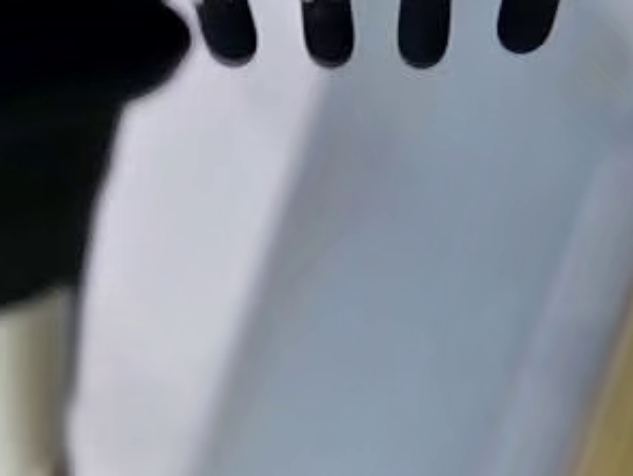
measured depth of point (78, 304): 8 cm.
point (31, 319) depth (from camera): 7 cm.
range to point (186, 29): 6 cm.
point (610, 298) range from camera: 23 cm.
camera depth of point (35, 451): 8 cm.
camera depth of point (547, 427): 25 cm.
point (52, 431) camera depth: 8 cm.
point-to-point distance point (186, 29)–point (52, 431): 5 cm.
